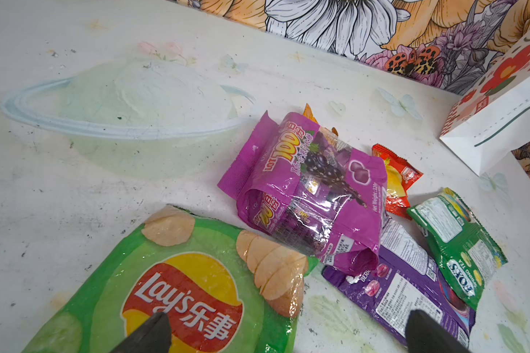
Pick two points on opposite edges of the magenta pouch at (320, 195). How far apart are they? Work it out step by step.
Actual span ≈ 16.0 cm
Edges: (240, 151), (381, 228)
Span in the image = sqrt((381 - 240)^2 + (228 - 151)^2) = 161 px
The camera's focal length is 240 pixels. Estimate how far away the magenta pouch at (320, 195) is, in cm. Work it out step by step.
Distance from the camera = focal length * actual span / span in the image = 240 * 16.0 / 161 = 23.9 cm
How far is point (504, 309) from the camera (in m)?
0.338
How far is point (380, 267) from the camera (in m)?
0.274
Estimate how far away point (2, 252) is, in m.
0.188
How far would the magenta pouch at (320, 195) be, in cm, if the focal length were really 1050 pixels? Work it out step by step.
Distance from the camera = focal length * actual span / span in the image = 1050 * 16.0 / 161 = 104.3 cm
